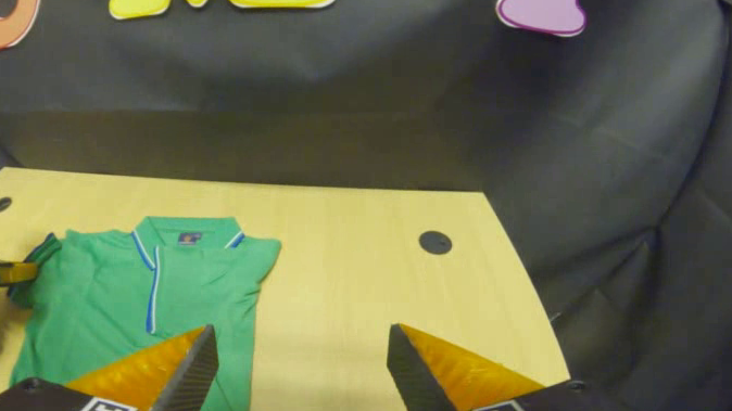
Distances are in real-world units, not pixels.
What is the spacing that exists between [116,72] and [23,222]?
1.217ft

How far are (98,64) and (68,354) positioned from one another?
49.0 cm

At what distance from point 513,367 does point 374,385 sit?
18.1 cm

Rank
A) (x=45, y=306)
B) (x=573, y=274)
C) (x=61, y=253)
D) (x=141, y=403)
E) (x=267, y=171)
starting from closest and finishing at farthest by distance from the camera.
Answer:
(x=141, y=403) → (x=45, y=306) → (x=61, y=253) → (x=267, y=171) → (x=573, y=274)

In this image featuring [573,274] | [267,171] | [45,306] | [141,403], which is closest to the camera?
[141,403]

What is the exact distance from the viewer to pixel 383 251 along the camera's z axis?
52.4 cm

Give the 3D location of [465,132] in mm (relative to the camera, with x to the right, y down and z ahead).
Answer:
(167, -132, 549)

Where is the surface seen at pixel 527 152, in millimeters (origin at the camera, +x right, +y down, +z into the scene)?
(293, -101, 572)

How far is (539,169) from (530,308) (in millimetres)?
286

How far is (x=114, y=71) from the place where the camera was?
40.0cm

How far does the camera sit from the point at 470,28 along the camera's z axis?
1.323 ft

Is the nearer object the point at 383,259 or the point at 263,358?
the point at 263,358

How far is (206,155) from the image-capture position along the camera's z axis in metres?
0.545

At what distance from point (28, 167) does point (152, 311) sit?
0.601 m

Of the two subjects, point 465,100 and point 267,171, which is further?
point 267,171

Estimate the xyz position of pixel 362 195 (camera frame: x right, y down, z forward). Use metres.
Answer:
(-0.006, -0.020, 0.634)

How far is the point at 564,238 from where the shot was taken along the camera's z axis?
0.652m

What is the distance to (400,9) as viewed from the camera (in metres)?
0.383

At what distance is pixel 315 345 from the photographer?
376 mm

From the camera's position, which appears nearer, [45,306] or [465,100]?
[45,306]

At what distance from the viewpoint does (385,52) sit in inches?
16.81

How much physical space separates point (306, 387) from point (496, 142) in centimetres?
50.8

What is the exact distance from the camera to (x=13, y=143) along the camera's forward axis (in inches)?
17.99
